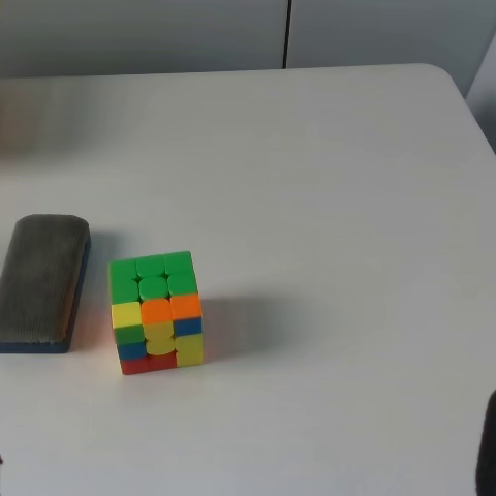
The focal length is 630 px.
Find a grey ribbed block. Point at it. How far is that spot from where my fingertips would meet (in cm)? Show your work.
Where the fingertips would meet: pixel (229, 405), depth ≈ 12.0 cm
Grey ribbed block: pixel (31, 315), depth ≈ 41.4 cm
Forward = object depth − fingertip depth = 41.4 − 12.0 = 29.4 cm
Right of the fingertips ≈ -12.3 cm
Down from the fingertips ≈ 1.4 cm
Distance = √(forward² + right² + down²) = √(29.4² + (-12.3)² + 1.4²) = 31.9 cm
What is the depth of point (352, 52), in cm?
73.1
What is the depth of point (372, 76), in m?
0.645
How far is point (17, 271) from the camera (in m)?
0.437
